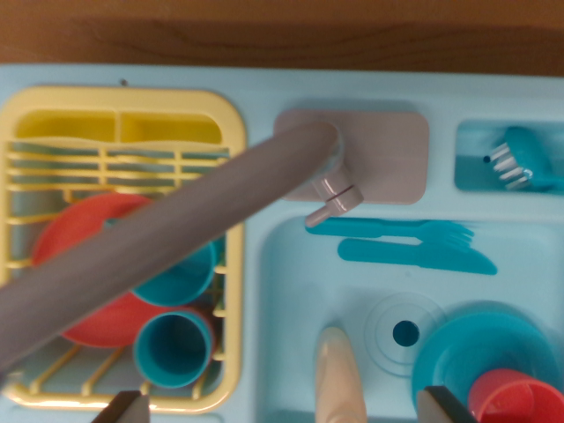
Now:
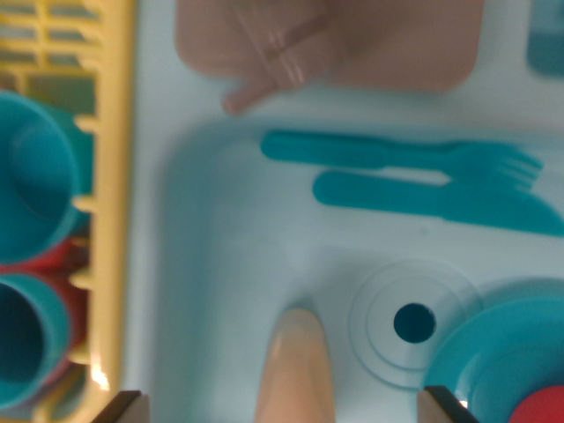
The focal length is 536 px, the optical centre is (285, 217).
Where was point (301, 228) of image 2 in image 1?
[331, 276]
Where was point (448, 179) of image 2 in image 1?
[420, 241]
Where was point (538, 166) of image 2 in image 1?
[472, 234]
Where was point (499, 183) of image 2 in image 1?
[451, 243]
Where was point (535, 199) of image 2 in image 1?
[474, 252]
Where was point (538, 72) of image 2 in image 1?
[459, 190]
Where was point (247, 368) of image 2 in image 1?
[300, 368]
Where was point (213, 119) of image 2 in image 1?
[287, 220]
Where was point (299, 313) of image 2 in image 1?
[332, 330]
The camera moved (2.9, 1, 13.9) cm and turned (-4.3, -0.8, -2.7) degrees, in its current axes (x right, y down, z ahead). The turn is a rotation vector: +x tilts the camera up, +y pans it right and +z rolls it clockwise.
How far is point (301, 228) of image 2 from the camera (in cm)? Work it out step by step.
Same point in image 1: (331, 276)
Lens distortion: small
With the camera's turn undone = (331, 276) rotated by (4.3, 0.8, 2.7) degrees = (336, 238)
Parallax in x = 336 - 301 = 35 px
Pixels from centre = 336 - 285 = 51 px
Depth = (focal length × move right - pixels from centre × move ahead) / parallax = (536 × 2.9 - 51 × 13.9) / 35 = (1554.4 - 708.9) / 35 = 845.5 / 35 = 24.2 cm
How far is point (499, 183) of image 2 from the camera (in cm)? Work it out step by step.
Same point in image 1: (451, 243)
Lens distortion: small
With the camera's turn undone = (451, 243) rotated by (4.3, 0.8, 2.7) degrees = (459, 211)
Parallax in x = 459 - 499 = -40 px
Pixels from centre = 459 - 285 = 174 px
Depth = (focal length × move right - pixels from centre × move ahead) / parallax = (536 × 2.9 - 174 × 13.9) / (-40) = (1554.4 - 2418.6) / (-40) = -864.2 / (-40) = 21.6 cm
